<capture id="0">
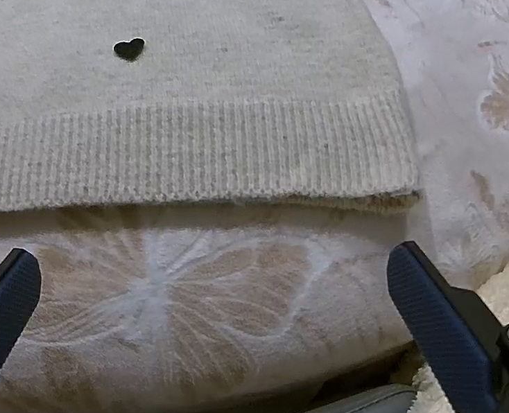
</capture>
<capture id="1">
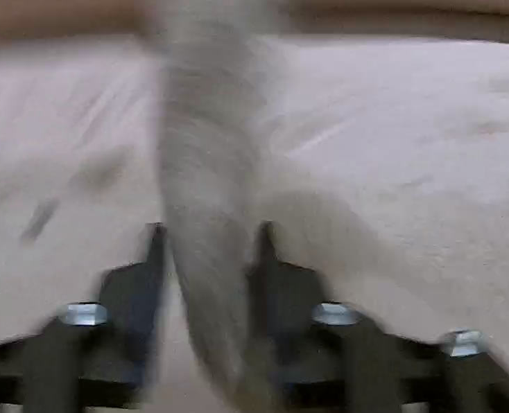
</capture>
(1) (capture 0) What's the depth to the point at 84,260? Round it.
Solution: About 20cm.
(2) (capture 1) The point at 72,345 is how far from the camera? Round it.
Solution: About 7cm.
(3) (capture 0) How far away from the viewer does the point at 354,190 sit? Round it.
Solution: About 21cm.
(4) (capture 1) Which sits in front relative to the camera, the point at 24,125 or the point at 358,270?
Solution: The point at 358,270.
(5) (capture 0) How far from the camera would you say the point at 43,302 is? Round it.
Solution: About 19cm.
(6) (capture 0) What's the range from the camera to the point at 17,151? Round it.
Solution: About 21cm.
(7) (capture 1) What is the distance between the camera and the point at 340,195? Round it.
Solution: About 25cm.
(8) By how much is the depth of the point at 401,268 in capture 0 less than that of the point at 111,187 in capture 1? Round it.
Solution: 16cm.
